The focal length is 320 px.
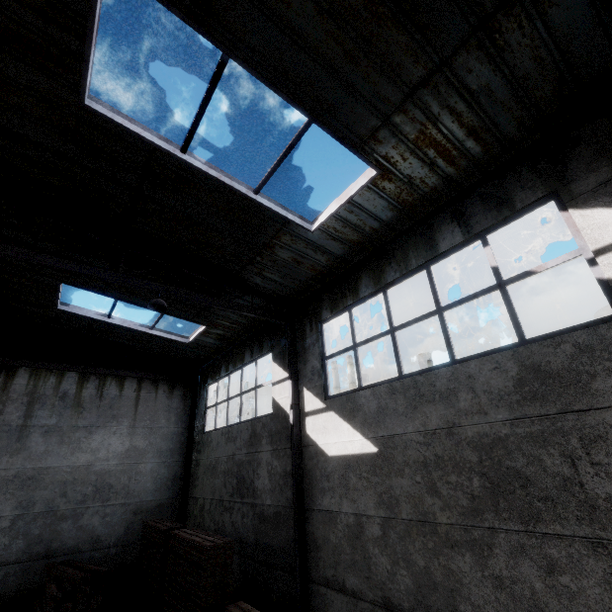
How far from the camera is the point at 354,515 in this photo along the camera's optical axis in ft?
20.5

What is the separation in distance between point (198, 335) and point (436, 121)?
10.2 meters

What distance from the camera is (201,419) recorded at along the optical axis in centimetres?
1373

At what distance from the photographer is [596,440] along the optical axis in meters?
3.77

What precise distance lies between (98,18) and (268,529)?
34.7 ft

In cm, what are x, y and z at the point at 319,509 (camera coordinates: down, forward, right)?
(454, 701, 30)

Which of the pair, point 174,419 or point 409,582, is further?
point 174,419

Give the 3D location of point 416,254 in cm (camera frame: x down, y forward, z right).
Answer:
(-105, 650, 226)

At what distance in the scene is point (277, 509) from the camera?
818cm

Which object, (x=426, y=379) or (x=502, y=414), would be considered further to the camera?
(x=426, y=379)

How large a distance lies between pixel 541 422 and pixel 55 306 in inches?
507

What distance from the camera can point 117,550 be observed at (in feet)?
36.5

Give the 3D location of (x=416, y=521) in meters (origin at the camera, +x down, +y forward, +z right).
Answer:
(3.58, 5.24, 1.83)

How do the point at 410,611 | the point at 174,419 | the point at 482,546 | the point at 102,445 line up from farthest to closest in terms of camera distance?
the point at 174,419
the point at 102,445
the point at 410,611
the point at 482,546

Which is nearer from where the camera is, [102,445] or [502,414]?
[502,414]

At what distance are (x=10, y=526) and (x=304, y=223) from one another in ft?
43.0

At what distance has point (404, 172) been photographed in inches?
225

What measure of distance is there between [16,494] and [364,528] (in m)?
11.5

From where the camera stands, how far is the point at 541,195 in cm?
489

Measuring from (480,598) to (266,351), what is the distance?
25.3ft

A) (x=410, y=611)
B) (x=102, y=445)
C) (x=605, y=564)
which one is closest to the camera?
(x=605, y=564)

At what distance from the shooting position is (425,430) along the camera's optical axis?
216 inches

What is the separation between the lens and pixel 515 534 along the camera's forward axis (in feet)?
13.7
